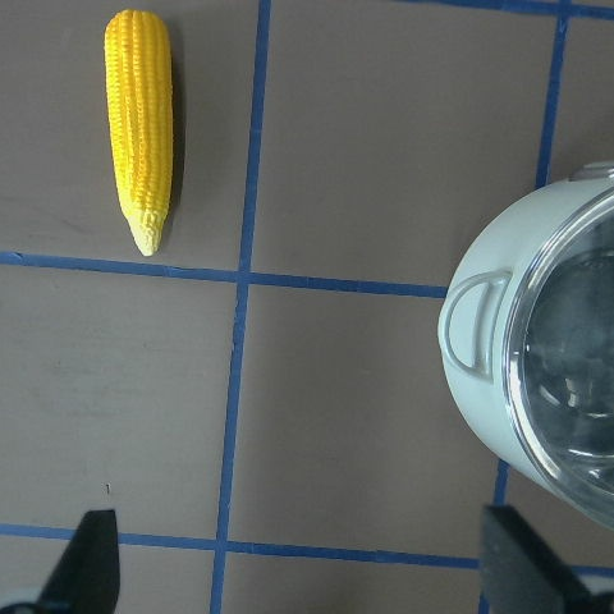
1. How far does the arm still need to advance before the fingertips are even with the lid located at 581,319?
The lid located at 581,319 is 313 mm ahead.
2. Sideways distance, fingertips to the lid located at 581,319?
253 mm right, approximately.
